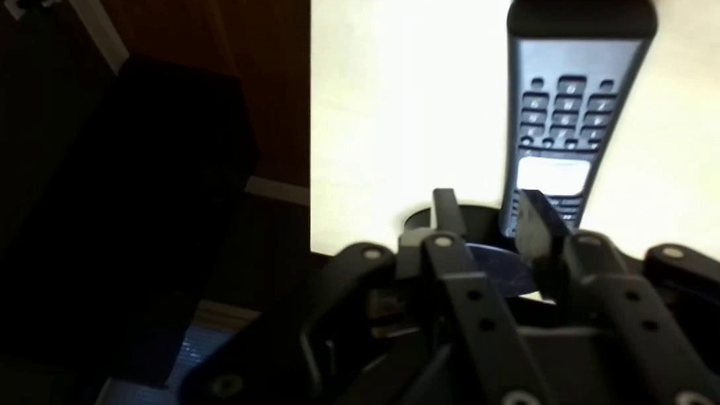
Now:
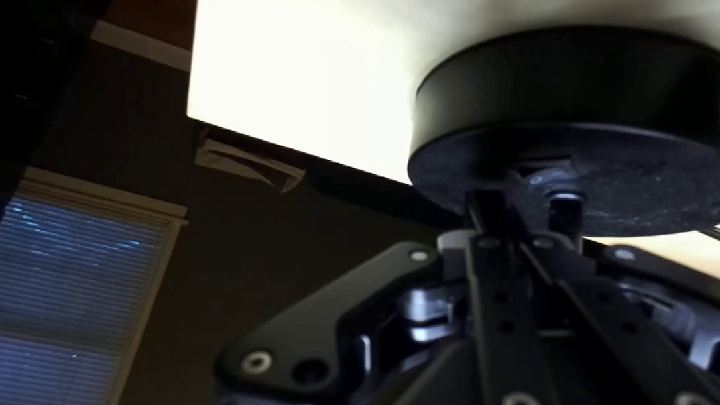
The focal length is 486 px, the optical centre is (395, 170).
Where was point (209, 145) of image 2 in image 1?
hidden
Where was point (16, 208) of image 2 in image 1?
[191, 334]
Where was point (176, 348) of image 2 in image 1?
out of view
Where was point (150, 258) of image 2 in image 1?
hidden
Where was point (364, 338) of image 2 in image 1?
on the gripper
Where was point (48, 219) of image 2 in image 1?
[214, 343]
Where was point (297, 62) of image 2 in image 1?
[350, 222]
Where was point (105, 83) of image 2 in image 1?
[254, 225]
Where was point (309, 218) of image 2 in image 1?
hidden
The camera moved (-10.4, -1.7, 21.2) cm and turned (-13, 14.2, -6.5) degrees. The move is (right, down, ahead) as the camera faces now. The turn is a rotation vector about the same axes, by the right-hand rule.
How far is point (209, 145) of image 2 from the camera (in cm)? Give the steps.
Match in image 1: hidden, so can't triangulate
Estimated depth ≈ 199.2 cm
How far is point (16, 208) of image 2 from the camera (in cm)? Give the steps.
Match in image 1: (191, 334)
Lens distortion: small
Corrected for the turn = (191, 334) rotated by (13, -14.2, 6.5) degrees = (30, 200)
Shift in x = 30 − 16 = 14 px
Pixels from centre = 30 − 395 = -365 px
Depth = (focal length × move right − pixels from centre × move ahead) ÷ shift = (486 × (-10.4) − (-365) × 21.2) ÷ 14 = (-5054.4 − (-7738)) ÷ 14 = 2683.6 ÷ 14 = 191.7 cm
